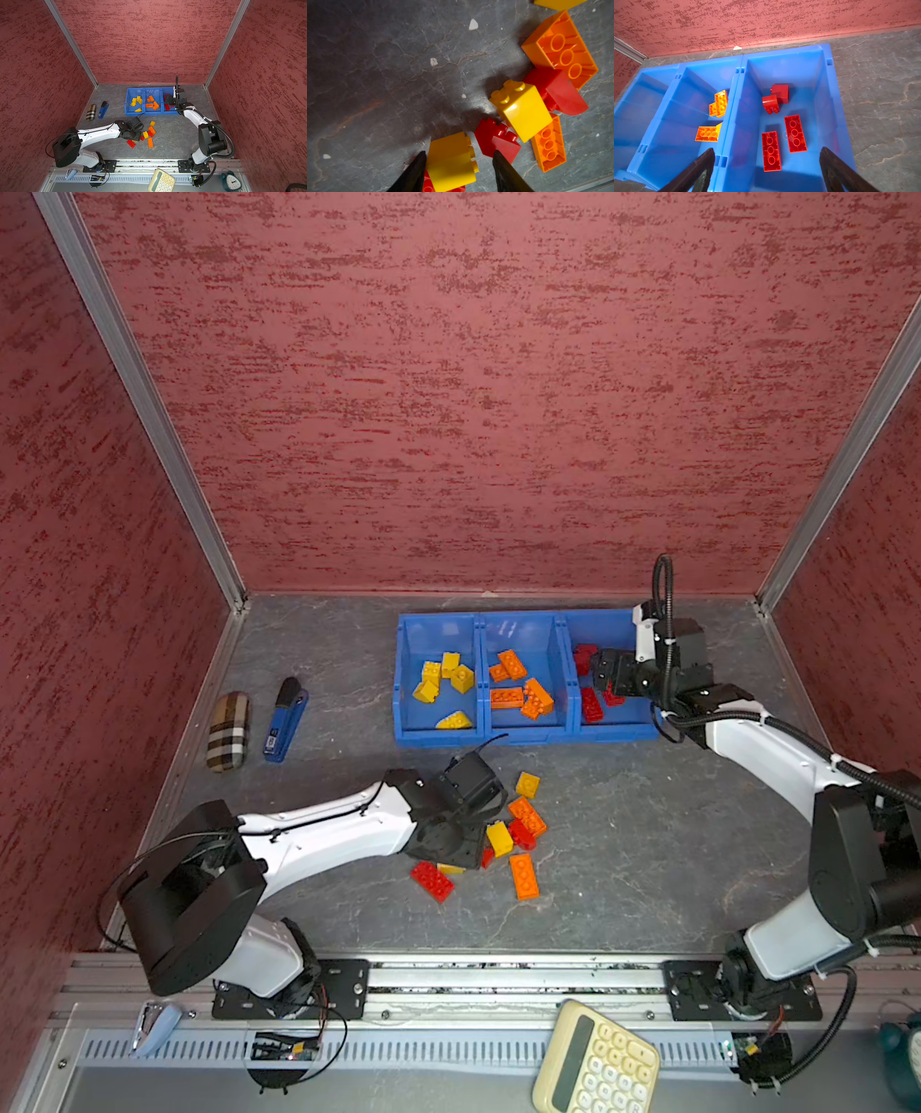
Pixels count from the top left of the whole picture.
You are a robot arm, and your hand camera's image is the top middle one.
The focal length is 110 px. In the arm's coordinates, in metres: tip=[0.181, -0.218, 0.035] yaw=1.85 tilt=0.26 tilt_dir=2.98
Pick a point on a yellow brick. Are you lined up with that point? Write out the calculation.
Yellow brick: pixel (450, 166)
Where the gripper would land: (458, 158)
Gap right in the picture ≈ -0.008 m
Gap up in the picture ≈ -0.007 m
Picture right, in the arm's axes = (cos(yaw), sin(yaw)) = (cos(1.85), sin(1.85)) = (-0.276, 0.961)
Picture up, in the arm's axes = (-sin(yaw), cos(yaw)) = (-0.961, -0.276)
Move = gap right × picture right + gap up × picture up = -0.008 × (-0.276, 0.961) + (-0.007) × (-0.961, -0.276) = (0.009, -0.006) m
Goal = tip + move = (0.181, -0.218) + (0.009, -0.006) = (0.190, -0.224) m
Length of the move = √(0.009² + (-0.006)²) = 0.011 m
Lined up (within 0.02 m)? 0.011 < 0.02, so yes
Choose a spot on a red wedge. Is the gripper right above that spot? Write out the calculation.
Red wedge: pixel (498, 141)
Where the gripper would land: (458, 158)
Gap right in the picture ≈ 0.034 m
Gap up in the picture ≈ 0.013 m
Picture right, in the arm's axes = (cos(yaw), sin(yaw)) = (cos(1.85), sin(1.85)) = (-0.276, 0.961)
Picture up, in the arm's axes = (-sin(yaw), cos(yaw)) = (-0.961, -0.276)
Move = gap right × picture right + gap up × picture up = 0.034 × (-0.276, 0.961) + 0.013 × (-0.961, -0.276) = (-0.022, 0.029) m
Goal = tip + move = (0.181, -0.218) + (-0.022, 0.029) = (0.159, -0.189) m
Length of the move = √((-0.022)² + 0.029²) = 0.036 m
Lined up (within 0.02 m)? 0.036 ≥ 0.02, so no
